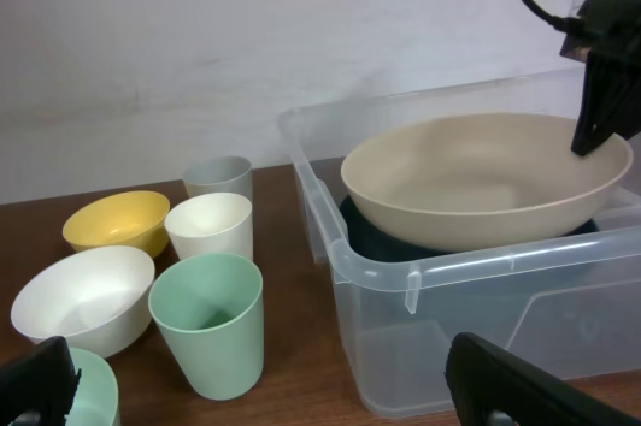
Relative to the gripper in the camera image, which side does the green cup near <206, 306> occupy, left or right?
(A) right
(B) left
B
Turned upside down by a half turn, would the image show the green cup near <206, 306> in its right half?
(A) no
(B) yes
B
